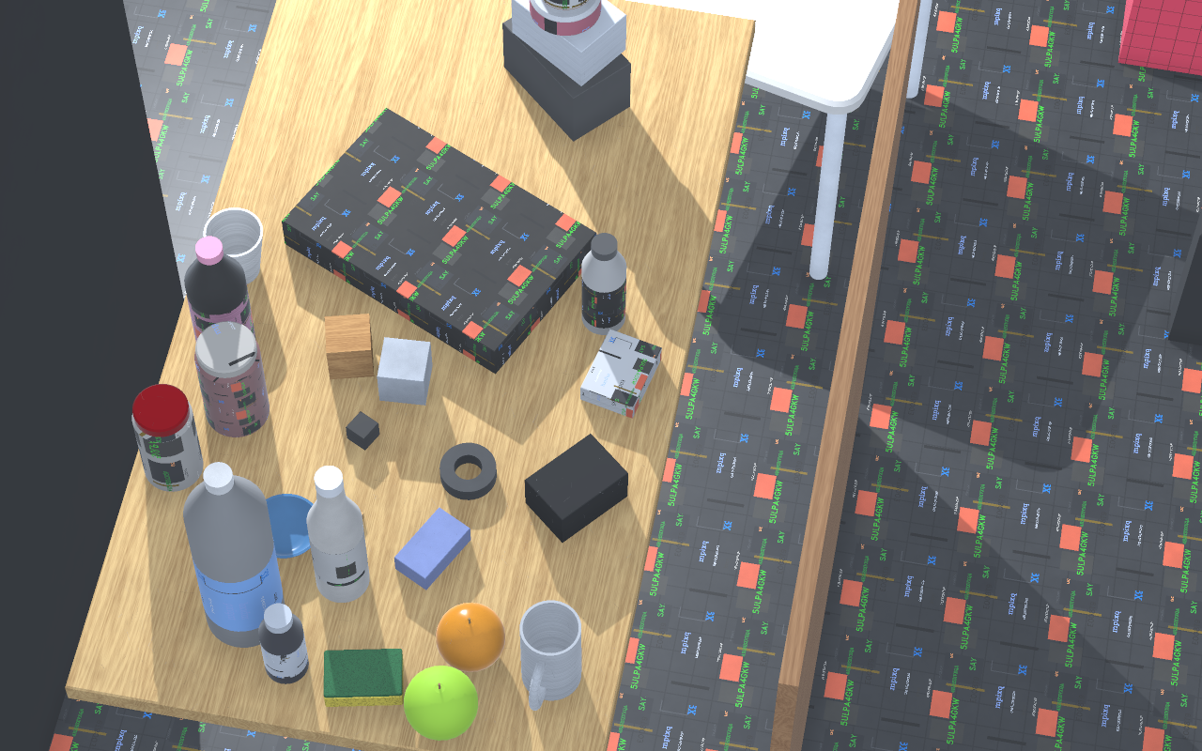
### What's the distance to the bottle at [603, 285] from the camera position? Answer in meters. Number only.
3.55

### Find the distance between the jar at [167, 437] and the camera. Answer in meters. Number only.
3.43

### Depth reading at the spot at [358, 400]? Answer in meters. Number only.
3.59

### Compute the depth of the sponge at [363, 677] in camera coordinates. Answer in meters. Number only.
3.38

### How far apart are the bottle at [603, 285] and the jar at [167, 437] in real space, point to point? Answer in meters. Number only.
0.52

### Which is the far one, the spot at [543, 289] or the spot at [151, 380]?
spot at [151, 380]

### How far is it from the spot at [630, 351] over to the sponge at [363, 677]? Answer in meters. Number only.
0.51

### Depth-wise, the spot at [314, 530] or the spot at [694, 356]: which comes first?
spot at [314, 530]

